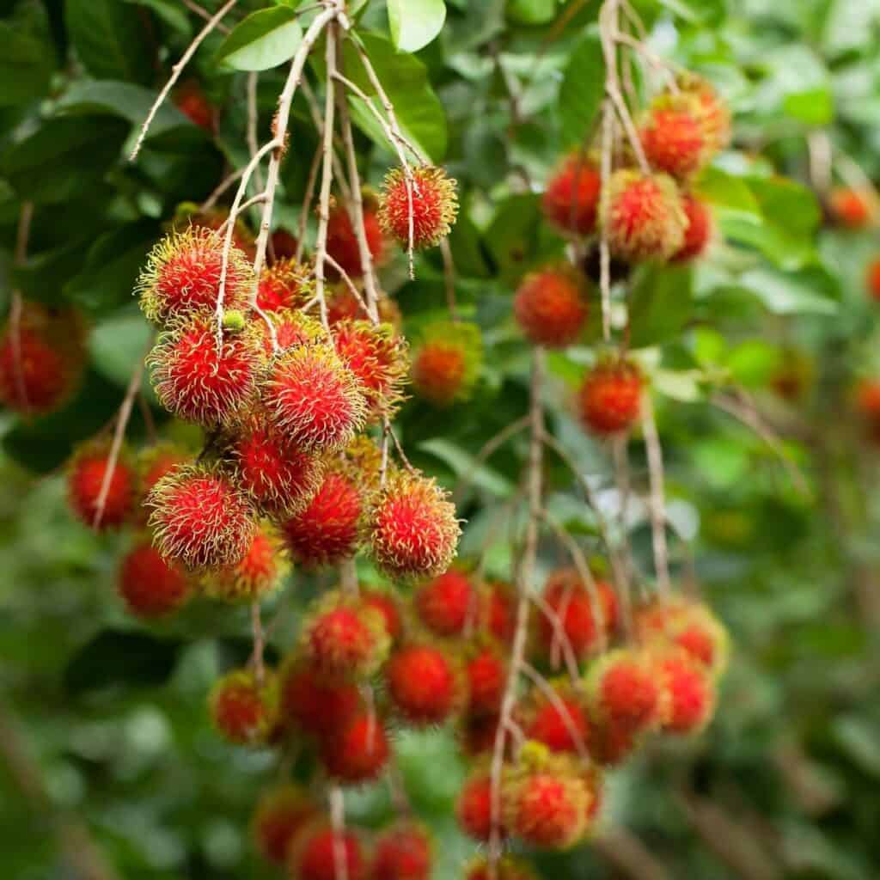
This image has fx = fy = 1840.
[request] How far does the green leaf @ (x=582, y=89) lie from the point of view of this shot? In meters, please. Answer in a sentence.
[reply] By my estimate, the green leaf @ (x=582, y=89) is 1.216 metres from the camera.
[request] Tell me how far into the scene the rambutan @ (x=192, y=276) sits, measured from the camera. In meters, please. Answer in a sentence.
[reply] The depth of the rambutan @ (x=192, y=276) is 0.857 metres.
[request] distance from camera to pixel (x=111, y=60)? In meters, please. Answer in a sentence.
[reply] From the viewpoint of this photo, pixel (x=111, y=60) is 1.170 metres away.
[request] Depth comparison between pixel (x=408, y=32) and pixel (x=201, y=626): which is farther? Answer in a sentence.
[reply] Between pixel (x=408, y=32) and pixel (x=201, y=626), the greater distance from the camera belongs to pixel (x=201, y=626).
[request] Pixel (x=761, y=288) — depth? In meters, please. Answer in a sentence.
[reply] Pixel (x=761, y=288) appears at a camera distance of 1.409 metres.
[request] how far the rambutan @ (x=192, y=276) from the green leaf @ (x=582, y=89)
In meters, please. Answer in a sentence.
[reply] The 3D distance between the rambutan @ (x=192, y=276) and the green leaf @ (x=582, y=89) comes to 0.444 metres.
